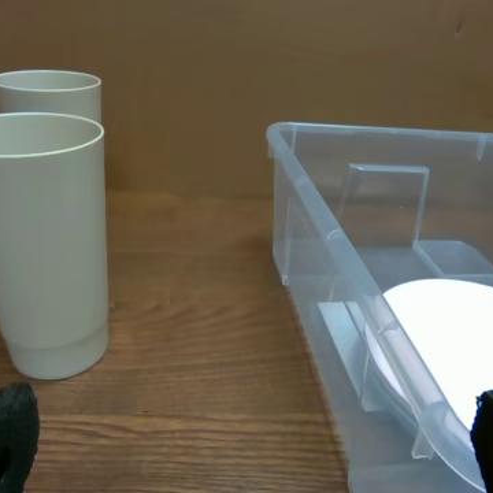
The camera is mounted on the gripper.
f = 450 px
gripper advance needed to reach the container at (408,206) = 0.39 meters.
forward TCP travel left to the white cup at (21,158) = 0.15 meters.
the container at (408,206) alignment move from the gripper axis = 0.17 meters to the right, 0.10 meters down.
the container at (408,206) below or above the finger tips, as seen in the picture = Above.
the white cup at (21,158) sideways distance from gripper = 0.12 meters to the left.
